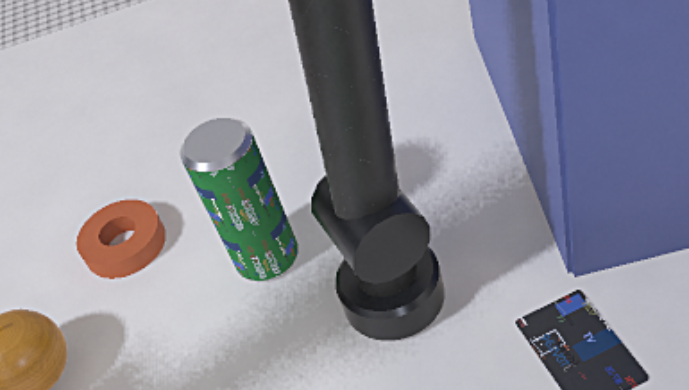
(1) Depth estimate for the card near 580,351, please.
Solution: About 0.620 m
(2) How far off is the spot at 383,8 from whoever took this picture?
Solution: About 0.938 m
(3) Camera-wise, the can near 240,197 or the spot at 178,235, which is closer?
Solution: The can near 240,197
(4) How do the spot at 276,15 and the spot at 621,203 compare, which is closer to the camera?
Solution: The spot at 621,203
